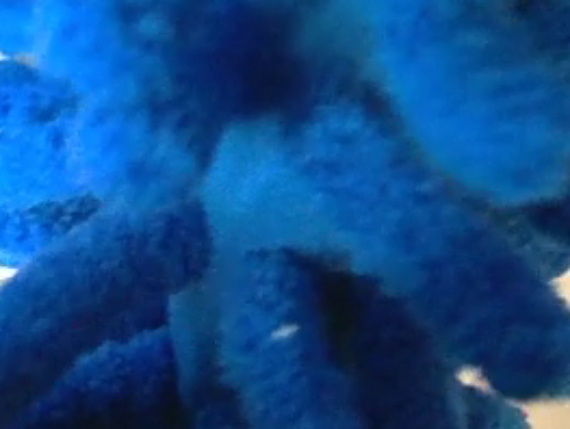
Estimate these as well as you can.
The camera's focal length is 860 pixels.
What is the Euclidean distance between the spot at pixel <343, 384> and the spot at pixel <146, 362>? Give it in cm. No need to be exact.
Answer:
2 cm
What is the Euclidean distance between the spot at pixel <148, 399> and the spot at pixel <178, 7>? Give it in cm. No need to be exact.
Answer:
4 cm
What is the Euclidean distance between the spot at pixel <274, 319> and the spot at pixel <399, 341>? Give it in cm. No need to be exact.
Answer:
1 cm
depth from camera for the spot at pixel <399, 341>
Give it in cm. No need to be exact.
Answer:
8 cm
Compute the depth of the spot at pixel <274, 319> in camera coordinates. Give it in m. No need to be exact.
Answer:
0.08 m
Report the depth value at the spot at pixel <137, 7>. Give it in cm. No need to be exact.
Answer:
7 cm
